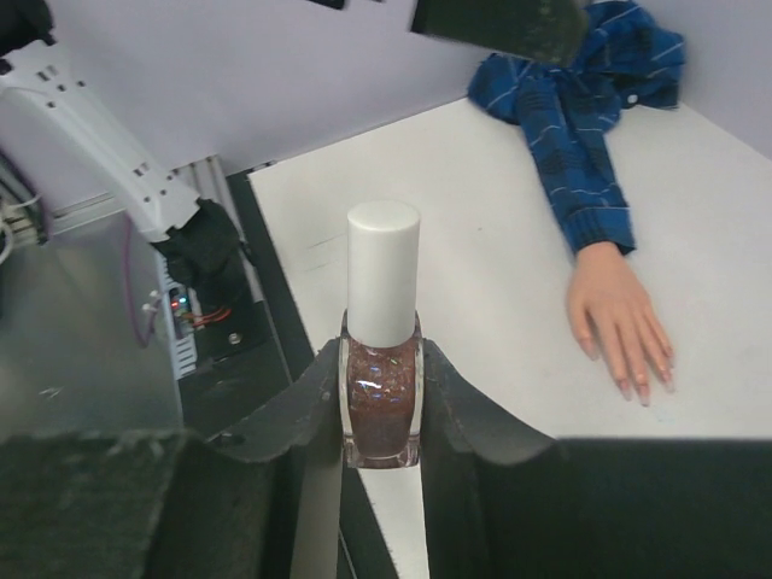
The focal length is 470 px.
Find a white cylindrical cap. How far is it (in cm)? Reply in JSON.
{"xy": [384, 228], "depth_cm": 9.3}
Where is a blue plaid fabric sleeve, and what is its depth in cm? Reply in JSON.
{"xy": [629, 65], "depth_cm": 73.6}
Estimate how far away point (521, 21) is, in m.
0.142
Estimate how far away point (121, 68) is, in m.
0.673
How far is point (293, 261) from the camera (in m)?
0.663
